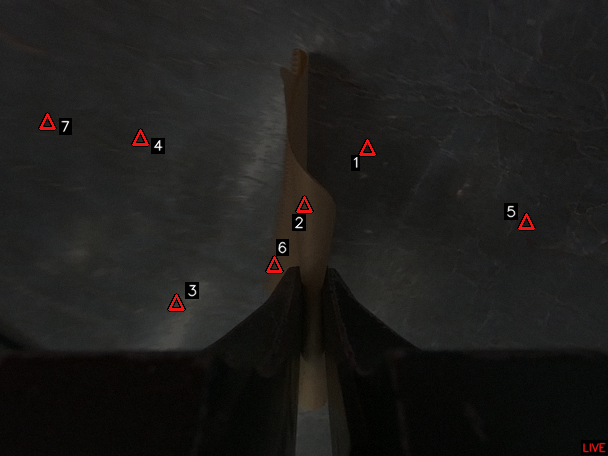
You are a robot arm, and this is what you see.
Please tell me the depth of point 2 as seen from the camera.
Measured from the camera, point 2 is 0.119 m away.
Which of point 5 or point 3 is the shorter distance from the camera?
Of the two, point 5 and point 3, the one nearest the camera is point 5.
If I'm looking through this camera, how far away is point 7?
The estimated depth of point 7 from the camera is 0.216 m.
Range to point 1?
Relative to the camera, point 1 sits at a depth of 0.174 m.
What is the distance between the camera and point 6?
Relative to the camera, point 6 sits at a depth of 0.206 m.
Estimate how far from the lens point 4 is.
Point 4 sits 0.204 m from the camera.
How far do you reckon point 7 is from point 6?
Measured point to point, point 7 and point 6 are 0.140 m apart.
